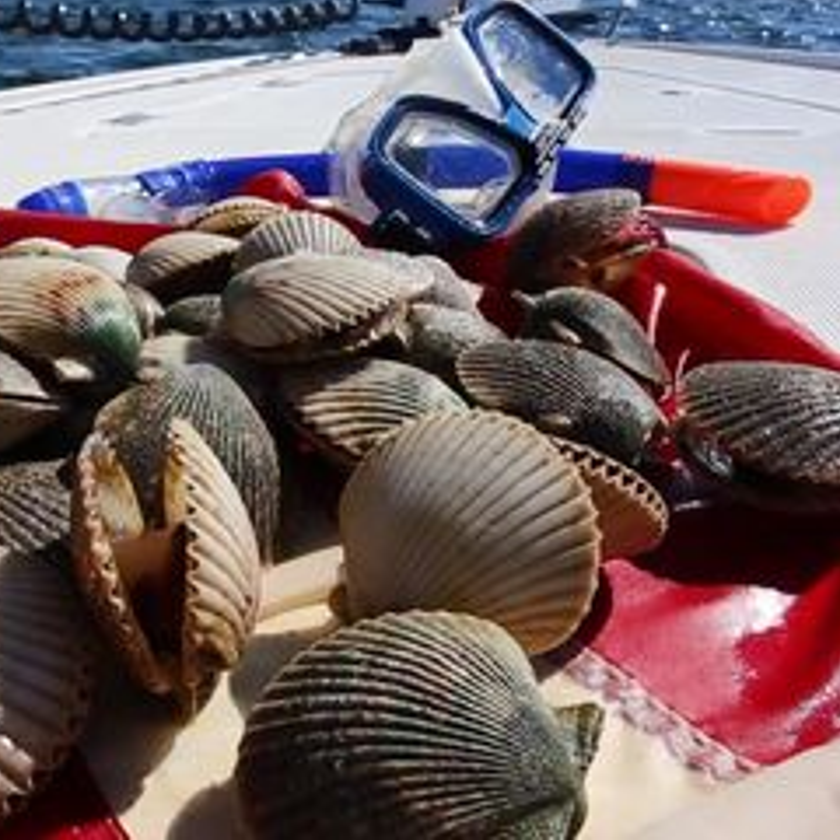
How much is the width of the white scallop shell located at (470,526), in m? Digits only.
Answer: 0.065
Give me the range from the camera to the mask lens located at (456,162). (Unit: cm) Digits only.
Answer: 68.6
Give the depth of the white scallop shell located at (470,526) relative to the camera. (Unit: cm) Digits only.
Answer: 38.0
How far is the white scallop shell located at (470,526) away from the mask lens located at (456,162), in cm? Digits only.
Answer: 33.5
